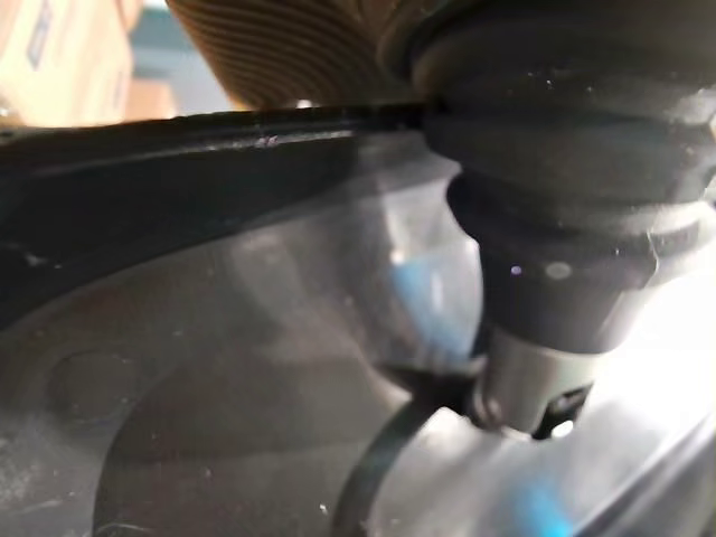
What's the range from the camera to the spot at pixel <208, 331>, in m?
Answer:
0.108m.
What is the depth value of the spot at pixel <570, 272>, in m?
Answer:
It's roughly 0.062m from the lens.
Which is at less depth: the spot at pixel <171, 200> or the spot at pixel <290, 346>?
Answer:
Going with the spot at pixel <171, 200>.
